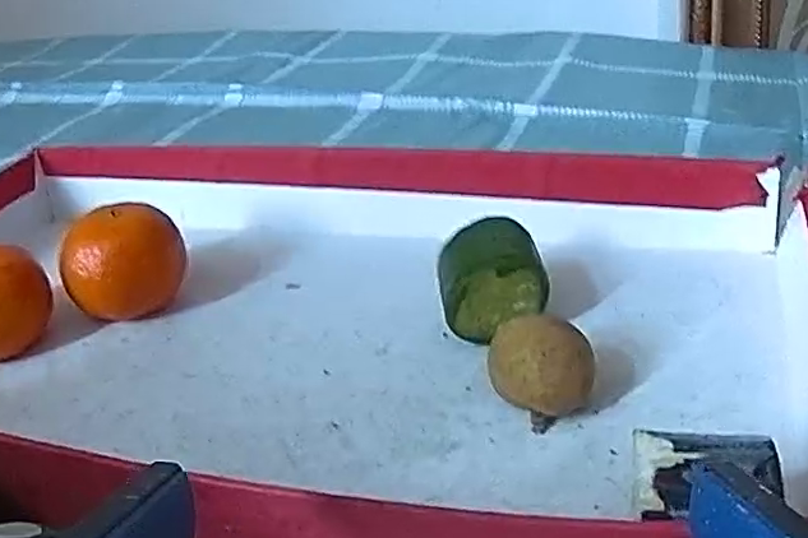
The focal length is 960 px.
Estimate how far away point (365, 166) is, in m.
0.366
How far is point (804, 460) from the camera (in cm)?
23.1
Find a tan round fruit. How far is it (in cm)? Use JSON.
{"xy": [541, 358], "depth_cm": 25.3}
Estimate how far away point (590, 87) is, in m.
0.544
